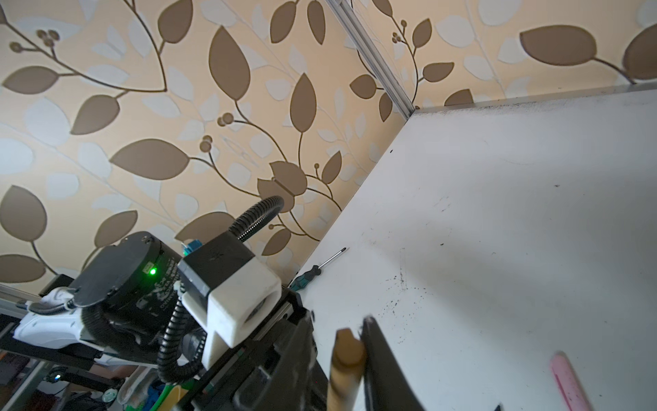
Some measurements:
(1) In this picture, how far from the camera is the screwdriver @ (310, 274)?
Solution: Roughly 64.1cm.
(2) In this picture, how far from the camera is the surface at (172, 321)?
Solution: Roughly 14.5cm.
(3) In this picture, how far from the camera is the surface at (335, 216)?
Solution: Roughly 82.6cm.
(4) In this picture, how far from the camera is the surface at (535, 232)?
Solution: Roughly 34.0cm.
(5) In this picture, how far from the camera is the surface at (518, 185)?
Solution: Roughly 39.6cm.
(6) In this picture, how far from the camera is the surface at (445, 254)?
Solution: Roughly 41.8cm.
